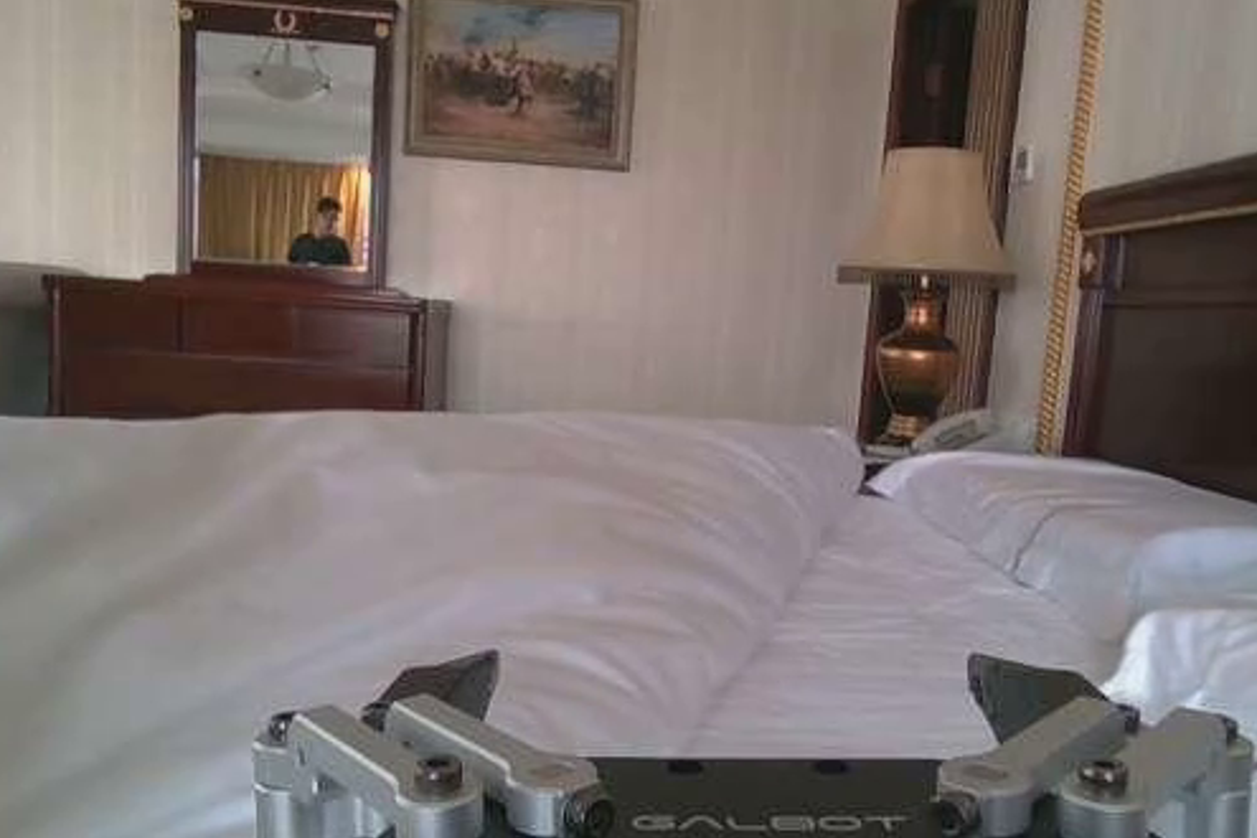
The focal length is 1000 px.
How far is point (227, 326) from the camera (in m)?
3.115
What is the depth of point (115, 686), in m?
0.440
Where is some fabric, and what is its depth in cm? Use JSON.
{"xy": [1113, 539], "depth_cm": 119.0}
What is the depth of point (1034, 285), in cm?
235.1
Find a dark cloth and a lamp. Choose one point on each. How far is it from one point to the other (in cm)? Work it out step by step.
Dark cloth: at (328, 247), depth ~ 354.0 cm
Lamp: at (933, 232), depth ~ 234.3 cm
Gap in the image plane ~ 186.6 cm
Depth gap = 354.0 - 234.3 = 119.7 cm
Distance = sqrt(gap in the image plane**2 + depth gap**2) = sqrt(186.6**2 + 119.7**2) = 221.7 cm
